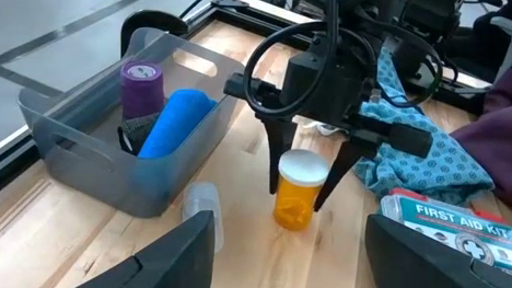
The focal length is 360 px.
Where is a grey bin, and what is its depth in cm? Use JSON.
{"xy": [93, 152], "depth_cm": 27.1}
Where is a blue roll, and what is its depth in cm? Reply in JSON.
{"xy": [175, 121], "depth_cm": 32.3}
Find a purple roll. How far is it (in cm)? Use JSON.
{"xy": [140, 85], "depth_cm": 37.8}
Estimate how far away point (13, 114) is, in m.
1.52
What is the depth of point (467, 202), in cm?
43.8
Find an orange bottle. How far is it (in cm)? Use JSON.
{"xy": [297, 192], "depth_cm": 31.6}
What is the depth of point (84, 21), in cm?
219.1
